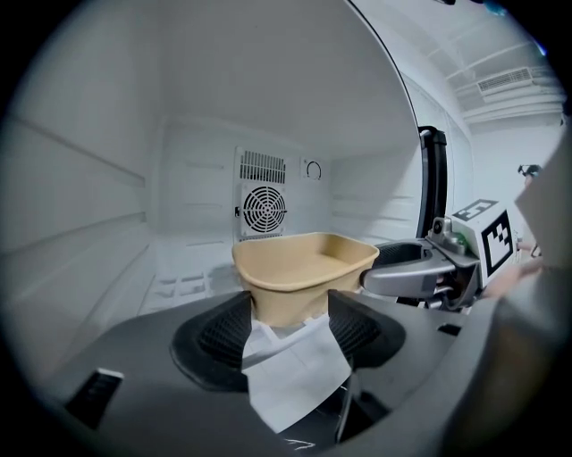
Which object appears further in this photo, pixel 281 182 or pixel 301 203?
pixel 301 203

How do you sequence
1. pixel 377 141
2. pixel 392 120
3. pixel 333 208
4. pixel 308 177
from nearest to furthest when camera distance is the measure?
pixel 392 120, pixel 377 141, pixel 308 177, pixel 333 208

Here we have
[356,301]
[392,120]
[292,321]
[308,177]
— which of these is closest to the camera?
[356,301]

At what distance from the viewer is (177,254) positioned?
0.16m

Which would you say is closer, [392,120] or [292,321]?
[292,321]

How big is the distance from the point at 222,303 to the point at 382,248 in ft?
0.67

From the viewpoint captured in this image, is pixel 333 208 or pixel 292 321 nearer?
pixel 292 321

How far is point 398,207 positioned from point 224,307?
28.3cm

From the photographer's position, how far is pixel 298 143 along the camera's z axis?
0.24m

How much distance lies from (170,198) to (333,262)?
228 millimetres

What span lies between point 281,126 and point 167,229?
228mm

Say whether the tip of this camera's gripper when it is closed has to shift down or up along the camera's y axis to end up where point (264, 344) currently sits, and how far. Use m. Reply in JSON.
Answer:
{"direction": "down", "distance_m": 0.174}

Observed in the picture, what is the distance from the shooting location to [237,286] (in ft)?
0.74

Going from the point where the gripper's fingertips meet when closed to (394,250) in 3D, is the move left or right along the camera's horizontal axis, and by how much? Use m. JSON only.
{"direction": "right", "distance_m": 0.146}

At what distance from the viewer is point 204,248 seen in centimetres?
18.5

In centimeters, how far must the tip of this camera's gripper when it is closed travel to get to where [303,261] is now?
5.0

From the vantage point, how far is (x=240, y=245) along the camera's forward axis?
0.421 ft

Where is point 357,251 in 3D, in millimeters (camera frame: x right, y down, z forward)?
(79, 27, 145)

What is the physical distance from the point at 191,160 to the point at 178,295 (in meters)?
0.21

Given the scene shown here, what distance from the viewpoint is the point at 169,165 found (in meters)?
0.14

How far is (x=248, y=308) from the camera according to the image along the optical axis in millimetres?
81

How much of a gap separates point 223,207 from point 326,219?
9.46 inches

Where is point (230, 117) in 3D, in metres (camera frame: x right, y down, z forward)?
(-0.082, -0.156, 0.149)

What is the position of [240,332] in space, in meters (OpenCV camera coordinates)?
(-0.030, 0.066, 0.070)

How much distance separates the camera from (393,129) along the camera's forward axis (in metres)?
0.14

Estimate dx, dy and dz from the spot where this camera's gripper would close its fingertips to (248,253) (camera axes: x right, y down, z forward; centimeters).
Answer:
(-4.8, -2.7, 2.1)

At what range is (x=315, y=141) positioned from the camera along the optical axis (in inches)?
9.03
